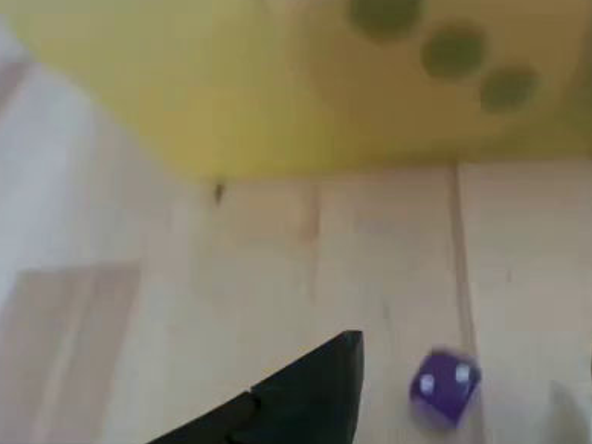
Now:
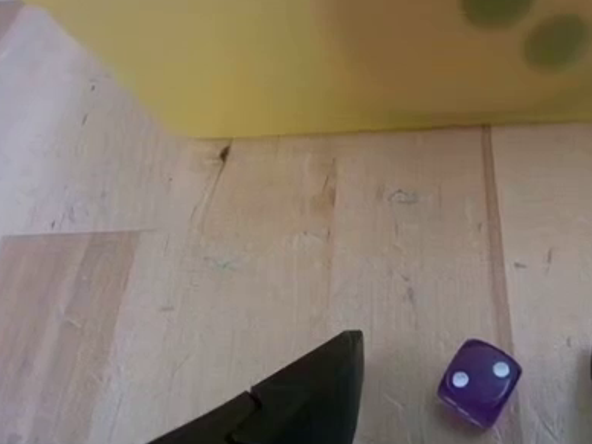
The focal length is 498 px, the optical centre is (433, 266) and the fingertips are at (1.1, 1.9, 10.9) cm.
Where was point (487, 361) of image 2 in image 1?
[451, 365]
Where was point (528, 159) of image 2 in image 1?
[491, 191]
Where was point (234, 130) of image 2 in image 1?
[228, 169]
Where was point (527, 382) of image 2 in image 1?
[490, 383]
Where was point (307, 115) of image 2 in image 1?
[293, 156]
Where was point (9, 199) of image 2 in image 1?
[26, 237]
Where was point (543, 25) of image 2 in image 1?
[493, 76]
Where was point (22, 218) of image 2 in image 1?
[38, 254]
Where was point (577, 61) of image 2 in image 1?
[526, 104]
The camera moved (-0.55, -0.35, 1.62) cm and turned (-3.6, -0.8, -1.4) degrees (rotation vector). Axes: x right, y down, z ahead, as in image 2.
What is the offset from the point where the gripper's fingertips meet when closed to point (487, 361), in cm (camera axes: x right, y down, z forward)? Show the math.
Same point in image 1: (451, 365)
Lens distortion: small
Corrected for the turn = (451, 365) rotated by (3.6, 0.8, 1.4) degrees = (456, 333)
Disparity in x = 456 − 487 = -31 px
Pixels from centre = 456 − 433 = 23 px
Depth = (focal length × move right − pixels from centre × move ahead) / disparity = (498 × (-0.55) − 23 × 1.62) / (-31) = (-273.9 − 37.26) / (-31) = -311.16 / (-31) = 10.0 cm
Right of the camera = (x − centre x) × depth / focal length = (487 − 433) × 10.0 / 498 = 1.1 cm
Down from the camera = (y − centre y) × depth / focal length = (361 − 266) × 10.0 / 498 = 1.9 cm
Offset = (right, down, depth) − fingertips = (1.1, 1.9, 10.0) − (1.1, 1.9, 10.9) = (0.0, 0.0, -0.9) cm
Would closing now pinch that exact spot? yes
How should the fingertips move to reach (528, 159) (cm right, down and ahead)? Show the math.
Same point in image 1: (491, 191)
Lens distortion: small
Corrected for the turn = (491, 191) rotated by (3.6, 0.8, 1.4) degrees = (501, 160)
Disparity in x = 501 − 528 = -27 px
Pixels from centre = 501 − 433 = 68 px
Depth = (focal length × move right − pixels from centre × move ahead) / disparity = (498 × (-0.55) − 68 × 1.62) / (-27) = (-273.9 − 110.16) / (-27) = -384.06 / (-27) = 14.2 cm
Right of the camera = (x − centre x) × depth / focal length = (528 − 433) × 14.2 / 498 = 2.7 cm
Down from the camera = (y − centre y) × depth / focal length = (159 − 266) × 14.2 / 498 = -3.1 cm
Offset = (right, down, depth) − fingertips = (2.7, -3.1, 14.2) − (1.1, 1.9, 10.9) = (1.6, -5.0, 3.3) cm
Would closing now pinch that exact spot? no
